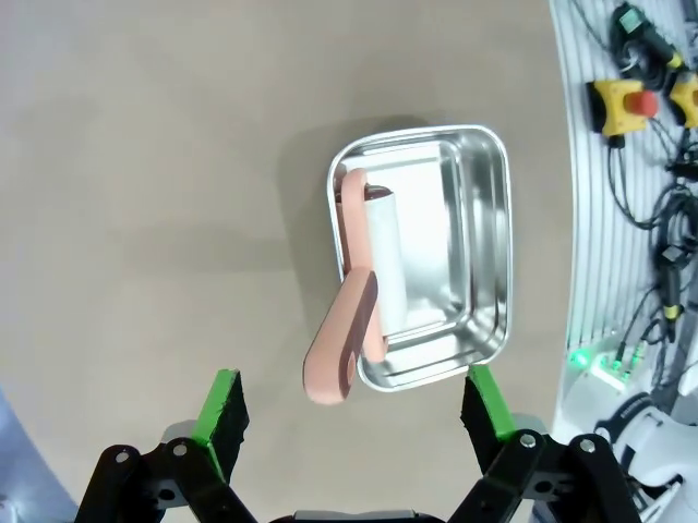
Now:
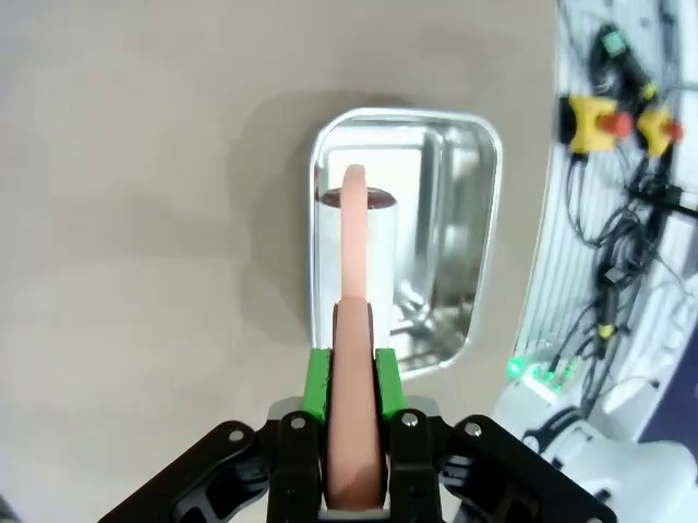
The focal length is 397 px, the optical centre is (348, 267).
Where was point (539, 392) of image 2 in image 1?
[608, 382]
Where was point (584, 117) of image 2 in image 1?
[611, 100]
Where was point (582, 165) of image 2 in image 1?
[620, 147]
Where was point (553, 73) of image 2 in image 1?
[560, 65]
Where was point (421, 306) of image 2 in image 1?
[462, 308]
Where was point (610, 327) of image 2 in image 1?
[675, 308]
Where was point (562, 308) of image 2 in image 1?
[623, 295]
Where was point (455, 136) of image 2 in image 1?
[466, 144]
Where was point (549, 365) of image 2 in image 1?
[615, 353]
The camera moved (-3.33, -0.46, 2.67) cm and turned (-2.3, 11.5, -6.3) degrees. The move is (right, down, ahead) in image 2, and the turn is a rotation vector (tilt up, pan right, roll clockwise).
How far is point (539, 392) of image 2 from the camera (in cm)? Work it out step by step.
Same point in image 1: (608, 382)
Lens distortion: too large to triangulate
Estimated depth ≈ 61.7 cm
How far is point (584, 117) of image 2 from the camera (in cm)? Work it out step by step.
Same point in image 1: (611, 100)
Lens distortion: too large to triangulate
Estimated depth ≈ 45.3 cm
